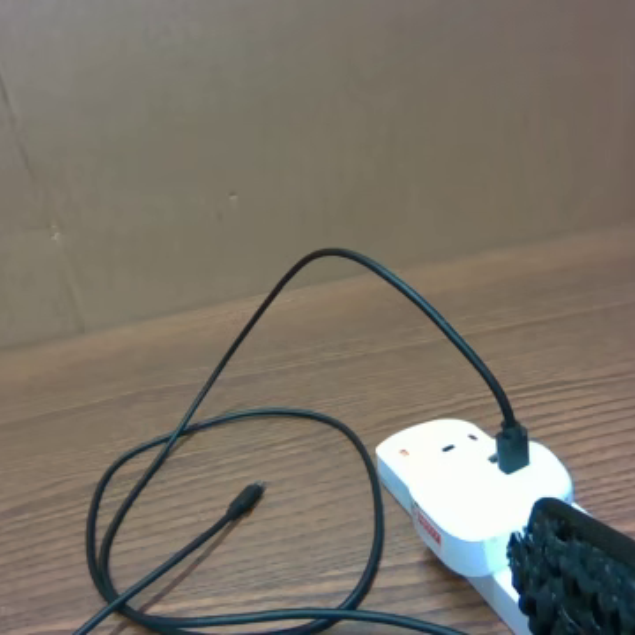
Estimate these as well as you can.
Quick one: is the socket located at (466, 485) right or left of the gripper in the frame?
right
Which way — right or left — should the gripper move to line up with the charger located at (512, 448)?
right
